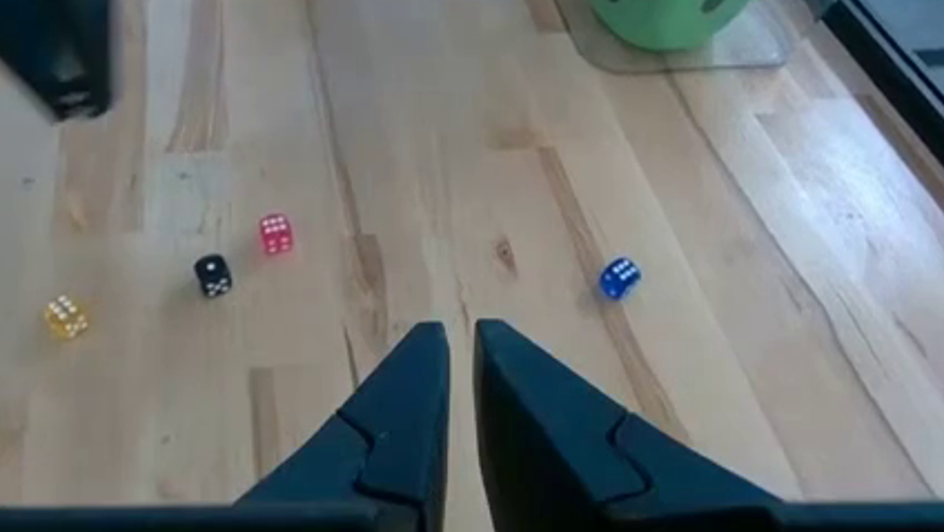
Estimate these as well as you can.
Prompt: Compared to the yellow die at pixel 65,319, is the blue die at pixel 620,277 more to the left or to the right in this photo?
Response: right

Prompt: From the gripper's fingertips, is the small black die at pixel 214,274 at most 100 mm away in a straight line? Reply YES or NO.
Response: NO.

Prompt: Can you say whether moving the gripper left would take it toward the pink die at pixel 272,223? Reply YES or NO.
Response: YES.

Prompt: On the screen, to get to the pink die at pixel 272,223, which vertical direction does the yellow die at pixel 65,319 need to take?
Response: up

